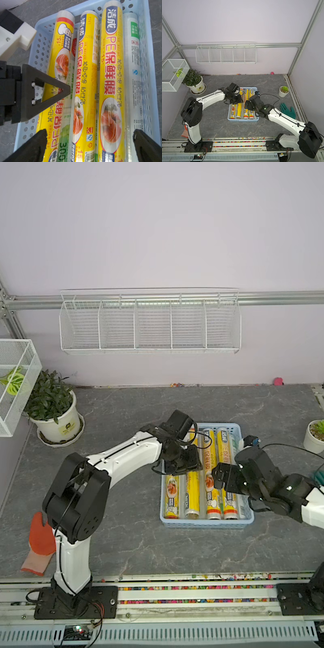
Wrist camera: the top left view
to reach the yellow plastic wrap at (112, 88) do the jaws go right? (Y/N) Answer: Y
In the gripper's frame of reference, is the yellow plastic wrap at (112, 88) up or down from the jaws' axis, and how much (mm)? Positive means up. Answer: 17
Along the approach axis only, how far from the fingertips to the yellow plastic wrap at (112, 88) (mm)? Answer: 63
